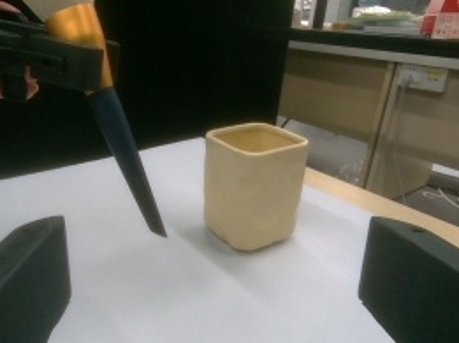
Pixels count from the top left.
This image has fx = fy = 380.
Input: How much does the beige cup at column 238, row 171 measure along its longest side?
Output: about 138 mm
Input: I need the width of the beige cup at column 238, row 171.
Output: about 95 mm
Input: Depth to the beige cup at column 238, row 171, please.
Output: about 349 mm
